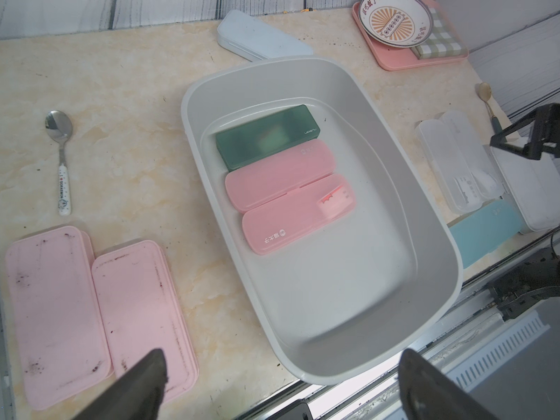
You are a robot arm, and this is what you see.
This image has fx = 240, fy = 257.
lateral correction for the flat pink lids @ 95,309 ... left
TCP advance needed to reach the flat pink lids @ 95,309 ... 16.4 cm
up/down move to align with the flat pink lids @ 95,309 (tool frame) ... down 14.6 cm
